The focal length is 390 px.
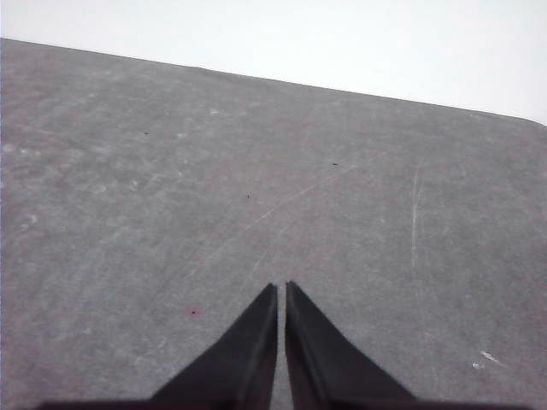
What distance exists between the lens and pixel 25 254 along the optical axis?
275mm

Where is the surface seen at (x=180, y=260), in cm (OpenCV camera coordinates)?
(-7.5, 4.3, 28.9)

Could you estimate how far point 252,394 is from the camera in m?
0.072

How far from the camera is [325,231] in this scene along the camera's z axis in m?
0.340

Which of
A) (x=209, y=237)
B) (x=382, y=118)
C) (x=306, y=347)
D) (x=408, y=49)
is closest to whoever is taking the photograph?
(x=306, y=347)

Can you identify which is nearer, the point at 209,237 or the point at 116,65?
the point at 209,237

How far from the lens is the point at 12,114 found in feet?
1.491

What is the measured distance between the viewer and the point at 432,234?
357mm

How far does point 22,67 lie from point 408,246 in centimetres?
61.5

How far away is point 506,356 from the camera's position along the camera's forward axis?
25.2cm

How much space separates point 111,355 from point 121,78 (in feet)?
1.642

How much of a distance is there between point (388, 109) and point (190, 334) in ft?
1.707

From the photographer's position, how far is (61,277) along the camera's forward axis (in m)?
0.262

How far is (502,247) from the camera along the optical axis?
353mm

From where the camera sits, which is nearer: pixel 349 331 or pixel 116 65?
pixel 349 331

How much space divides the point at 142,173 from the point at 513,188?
0.415 metres

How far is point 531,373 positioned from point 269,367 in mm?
228

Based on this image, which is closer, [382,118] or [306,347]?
[306,347]

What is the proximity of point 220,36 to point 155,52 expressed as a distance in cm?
12.3

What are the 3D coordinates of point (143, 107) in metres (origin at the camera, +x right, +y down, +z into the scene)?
(-0.185, -0.130, 0.520)

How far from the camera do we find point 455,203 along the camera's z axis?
0.409 metres

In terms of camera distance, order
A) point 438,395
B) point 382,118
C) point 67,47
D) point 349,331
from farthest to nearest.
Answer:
point 67,47 → point 382,118 → point 349,331 → point 438,395

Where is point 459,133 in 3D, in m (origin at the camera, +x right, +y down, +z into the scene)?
(0.269, -0.106, 0.586)
